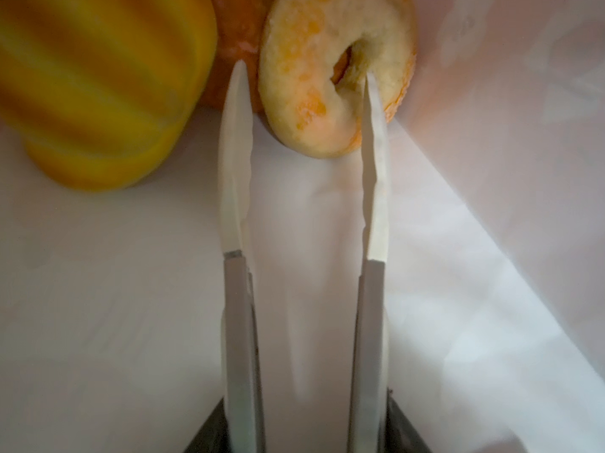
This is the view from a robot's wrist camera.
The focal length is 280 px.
[request] In gripper-forward terms, how far away is the ridged bun from the tips?
(A) 1.0 inches
(B) 3.0 inches
(C) 1.8 inches
(D) 5.1 inches
[reply] (C)
[request] Q: lateral offset of the ridged bun from the end effector's fingertips.
(A) right 2.7 inches
(B) left 2.7 inches
[reply] (B)
[request] Up or down in the image to point at the ridged bun?
(A) up
(B) down
[reply] (A)
